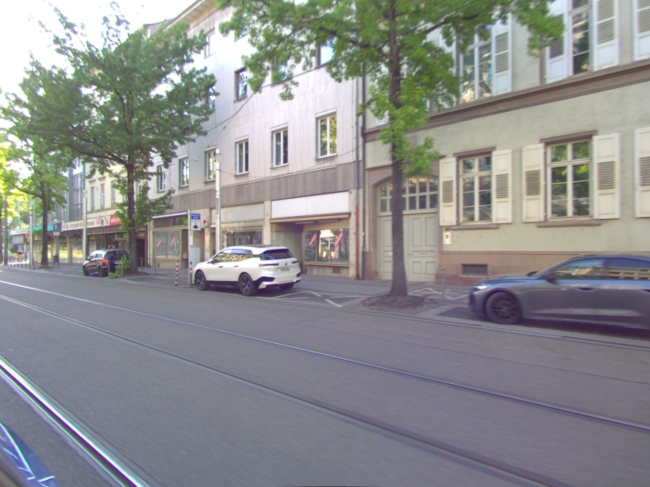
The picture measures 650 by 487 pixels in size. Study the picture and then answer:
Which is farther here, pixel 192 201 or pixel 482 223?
pixel 192 201

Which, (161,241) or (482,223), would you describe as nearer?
(482,223)

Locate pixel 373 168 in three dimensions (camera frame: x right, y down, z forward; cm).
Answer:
(202, -299, 1660)

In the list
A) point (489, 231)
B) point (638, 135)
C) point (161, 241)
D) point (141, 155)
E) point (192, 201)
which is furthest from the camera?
point (161, 241)

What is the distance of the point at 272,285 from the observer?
44.2 ft

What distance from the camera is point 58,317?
9469mm

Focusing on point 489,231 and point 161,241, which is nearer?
point 489,231

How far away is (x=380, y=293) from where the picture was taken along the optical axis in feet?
44.3

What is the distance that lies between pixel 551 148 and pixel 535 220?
2237 millimetres

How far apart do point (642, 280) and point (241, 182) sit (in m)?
19.4

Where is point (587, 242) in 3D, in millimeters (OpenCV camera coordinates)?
(7573, -21, 11506)

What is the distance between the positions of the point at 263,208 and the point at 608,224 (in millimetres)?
15506

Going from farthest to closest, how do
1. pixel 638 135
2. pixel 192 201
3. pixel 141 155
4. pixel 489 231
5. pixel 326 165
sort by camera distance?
pixel 192 201 > pixel 141 155 > pixel 326 165 > pixel 489 231 > pixel 638 135

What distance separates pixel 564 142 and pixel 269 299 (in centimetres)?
1029

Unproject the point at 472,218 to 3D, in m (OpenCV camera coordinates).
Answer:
(5.24, -0.85, 14.31)

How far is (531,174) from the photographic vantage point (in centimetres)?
1248

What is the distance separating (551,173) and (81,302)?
15.0m

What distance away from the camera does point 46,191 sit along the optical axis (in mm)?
36609

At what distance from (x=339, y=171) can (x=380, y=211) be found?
8.71ft

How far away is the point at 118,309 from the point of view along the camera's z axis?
10728mm

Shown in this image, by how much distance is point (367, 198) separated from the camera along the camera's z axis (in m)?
16.9

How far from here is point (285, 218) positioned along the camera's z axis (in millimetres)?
20383

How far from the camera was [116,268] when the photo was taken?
22300 millimetres
